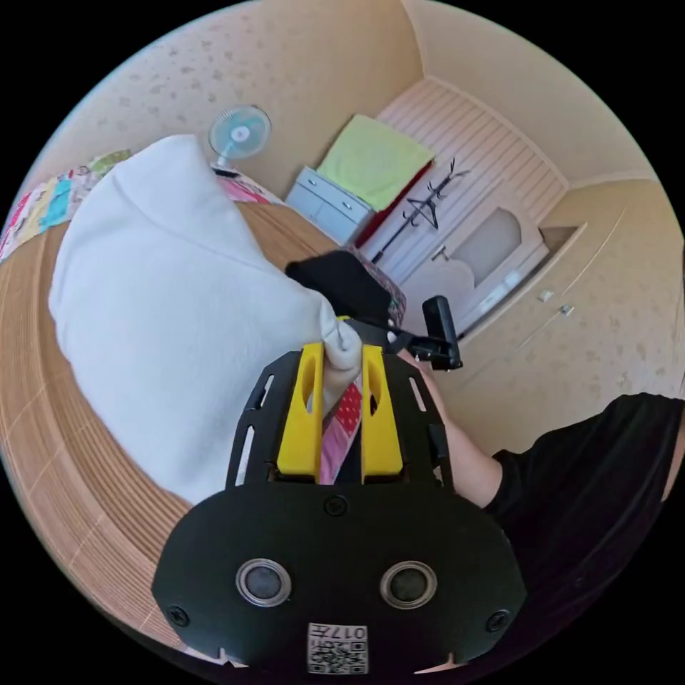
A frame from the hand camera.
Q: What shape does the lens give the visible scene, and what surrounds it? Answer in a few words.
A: Fisheye circle with black corners
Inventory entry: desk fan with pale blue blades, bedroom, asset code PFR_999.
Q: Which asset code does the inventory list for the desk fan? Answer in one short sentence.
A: The desk fan's asset code is PFR_999.
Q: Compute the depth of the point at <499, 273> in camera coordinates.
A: Estimated at 1.72 m.
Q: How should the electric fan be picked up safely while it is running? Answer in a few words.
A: By its base, fingers clear of blades
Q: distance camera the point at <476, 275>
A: Maybe 1.81 m.
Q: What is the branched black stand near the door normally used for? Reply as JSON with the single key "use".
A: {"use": "hanging coats and hats"}
